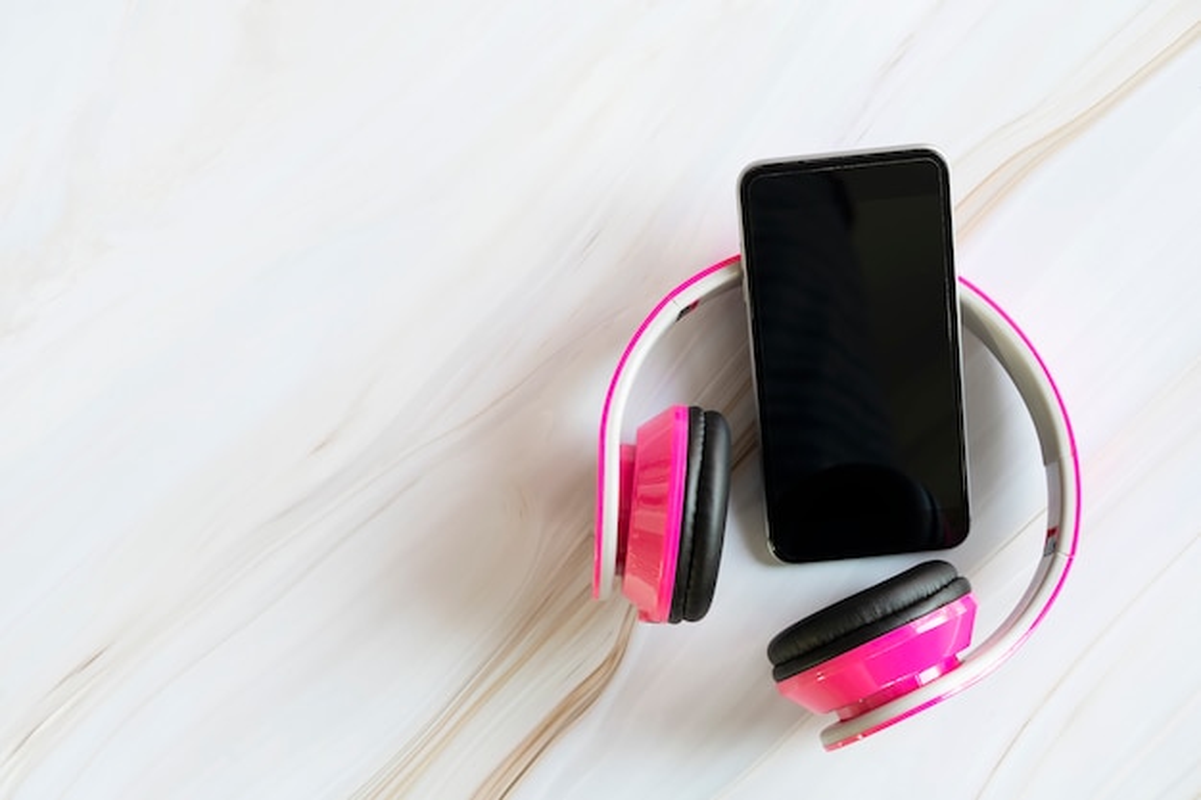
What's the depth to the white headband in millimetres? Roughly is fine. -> That's 641 millimetres.
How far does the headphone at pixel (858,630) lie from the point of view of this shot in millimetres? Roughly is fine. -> About 618 millimetres from the camera.
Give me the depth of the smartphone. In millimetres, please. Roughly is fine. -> Maybe 654 millimetres.
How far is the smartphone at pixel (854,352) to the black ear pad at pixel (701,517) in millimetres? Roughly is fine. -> roughly 98 millimetres
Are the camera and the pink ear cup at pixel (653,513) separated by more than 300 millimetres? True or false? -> True
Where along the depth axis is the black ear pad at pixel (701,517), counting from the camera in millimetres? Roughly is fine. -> That's 604 millimetres.
